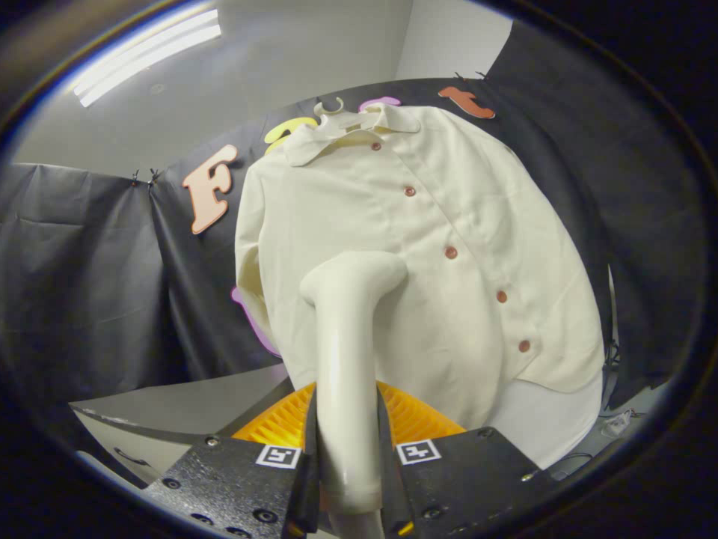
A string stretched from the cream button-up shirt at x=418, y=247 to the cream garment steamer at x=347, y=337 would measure 7 in.
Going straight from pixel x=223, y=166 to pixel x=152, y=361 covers 31 in.
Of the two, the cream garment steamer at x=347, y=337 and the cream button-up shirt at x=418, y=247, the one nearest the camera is the cream garment steamer.
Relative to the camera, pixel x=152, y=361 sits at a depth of 18 in.
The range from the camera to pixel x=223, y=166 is 28 in.
